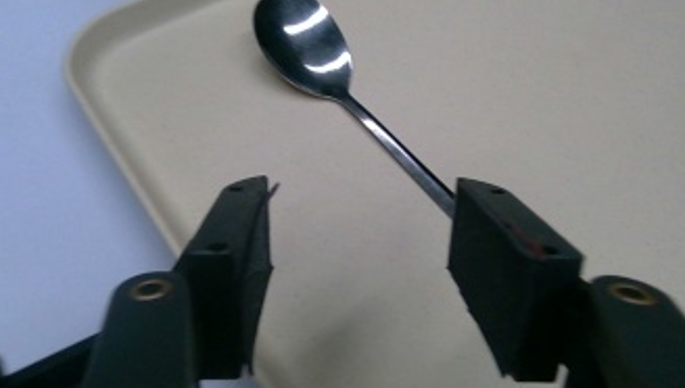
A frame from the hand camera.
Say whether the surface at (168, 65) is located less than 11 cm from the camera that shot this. No
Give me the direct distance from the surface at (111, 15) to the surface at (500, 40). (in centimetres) 17.0
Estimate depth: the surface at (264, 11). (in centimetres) 18.2
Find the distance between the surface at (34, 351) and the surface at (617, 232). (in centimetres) 19.2
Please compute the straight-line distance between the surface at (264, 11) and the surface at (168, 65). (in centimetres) 4.6
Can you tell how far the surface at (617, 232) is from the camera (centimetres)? 16.1
